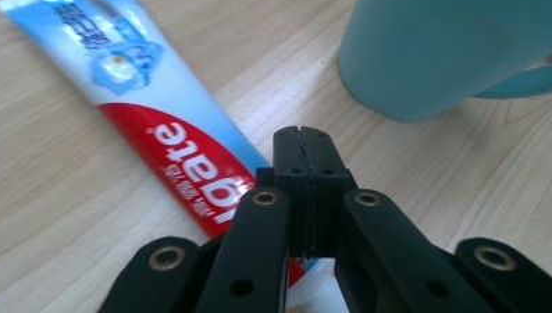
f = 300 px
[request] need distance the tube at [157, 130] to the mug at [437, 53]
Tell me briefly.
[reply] Just about 114 mm.
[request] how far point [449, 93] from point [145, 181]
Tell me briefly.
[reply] They're about 146 mm apart.
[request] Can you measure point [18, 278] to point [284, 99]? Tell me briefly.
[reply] About 141 mm.
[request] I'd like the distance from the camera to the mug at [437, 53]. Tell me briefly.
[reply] The depth is 118 mm.
